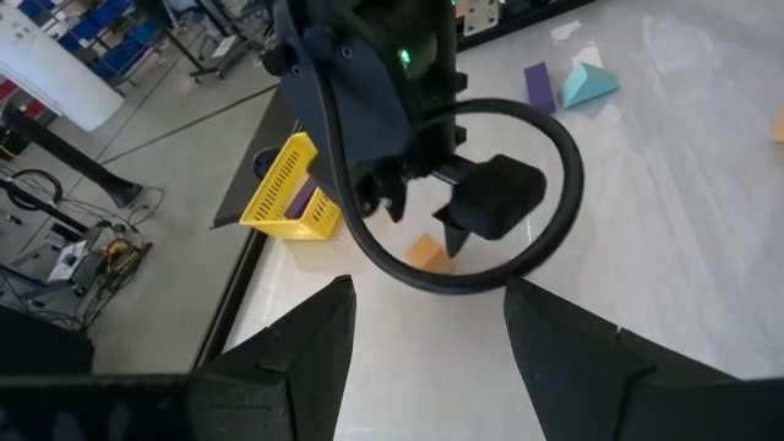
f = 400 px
The yellow tray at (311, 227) is positioned to the gripper's left.
The orange block at (425, 255) is located twenty-five centimetres from the end effector's fingertips.
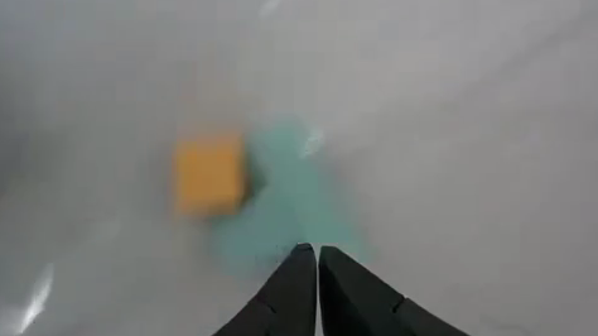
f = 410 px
The orange block is positioned to the gripper's left.
